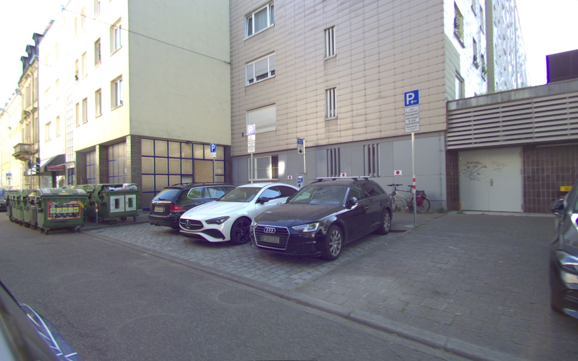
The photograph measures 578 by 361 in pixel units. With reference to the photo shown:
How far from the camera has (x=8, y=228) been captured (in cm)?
1180

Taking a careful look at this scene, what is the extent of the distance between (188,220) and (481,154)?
33.7ft

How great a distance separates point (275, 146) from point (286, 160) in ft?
3.20

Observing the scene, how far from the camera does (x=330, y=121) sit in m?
13.7

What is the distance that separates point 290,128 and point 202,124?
533 centimetres

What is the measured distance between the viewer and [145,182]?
1483 cm

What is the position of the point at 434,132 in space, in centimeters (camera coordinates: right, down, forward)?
(547, -167, 1095)

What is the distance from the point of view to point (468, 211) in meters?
11.1

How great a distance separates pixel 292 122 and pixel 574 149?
10602 mm

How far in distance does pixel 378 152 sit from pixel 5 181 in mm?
52901

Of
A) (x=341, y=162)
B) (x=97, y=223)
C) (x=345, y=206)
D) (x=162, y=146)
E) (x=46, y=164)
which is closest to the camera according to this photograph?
(x=345, y=206)

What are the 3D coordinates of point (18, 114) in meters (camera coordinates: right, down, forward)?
(-30.92, -7.32, 34.93)

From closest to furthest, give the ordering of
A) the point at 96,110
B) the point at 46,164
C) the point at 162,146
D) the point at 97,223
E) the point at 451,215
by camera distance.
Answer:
the point at 451,215 < the point at 97,223 < the point at 162,146 < the point at 96,110 < the point at 46,164

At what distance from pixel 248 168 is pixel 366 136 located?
7639mm

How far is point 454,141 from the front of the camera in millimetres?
10631

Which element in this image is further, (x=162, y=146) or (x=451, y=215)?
(x=162, y=146)

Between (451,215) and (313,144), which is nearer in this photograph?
(451,215)

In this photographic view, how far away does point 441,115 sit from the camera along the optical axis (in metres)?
10.7

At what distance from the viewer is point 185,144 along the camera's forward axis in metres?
16.5

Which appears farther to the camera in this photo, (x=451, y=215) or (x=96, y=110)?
(x=96, y=110)

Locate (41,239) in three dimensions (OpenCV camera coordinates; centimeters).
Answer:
(-729, 174, 899)

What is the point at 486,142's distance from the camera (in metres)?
10.6

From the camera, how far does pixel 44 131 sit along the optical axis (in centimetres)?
2566
